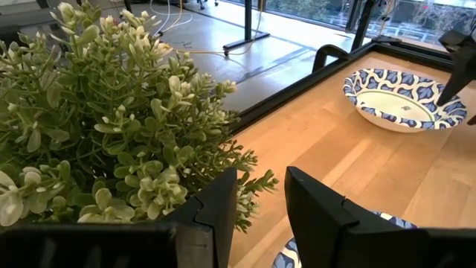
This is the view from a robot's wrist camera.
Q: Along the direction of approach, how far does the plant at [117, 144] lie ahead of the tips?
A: 1.3cm in the pointing direction.
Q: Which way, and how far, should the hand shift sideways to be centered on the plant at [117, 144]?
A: Estimate: 7.1cm left.
